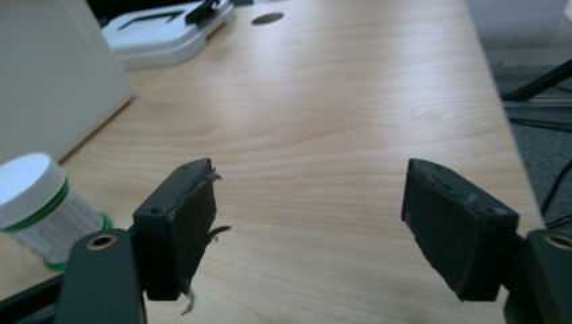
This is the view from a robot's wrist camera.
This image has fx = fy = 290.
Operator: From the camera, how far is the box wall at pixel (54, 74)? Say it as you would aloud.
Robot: Twenty-four centimetres
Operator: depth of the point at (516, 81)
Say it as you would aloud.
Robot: One hundred twenty-two centimetres
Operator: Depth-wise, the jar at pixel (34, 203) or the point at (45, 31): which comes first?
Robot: The jar at pixel (34, 203)
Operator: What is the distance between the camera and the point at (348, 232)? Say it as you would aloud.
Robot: Fourteen centimetres
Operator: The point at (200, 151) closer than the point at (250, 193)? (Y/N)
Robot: N
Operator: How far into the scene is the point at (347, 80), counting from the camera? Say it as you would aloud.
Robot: Twenty-five centimetres
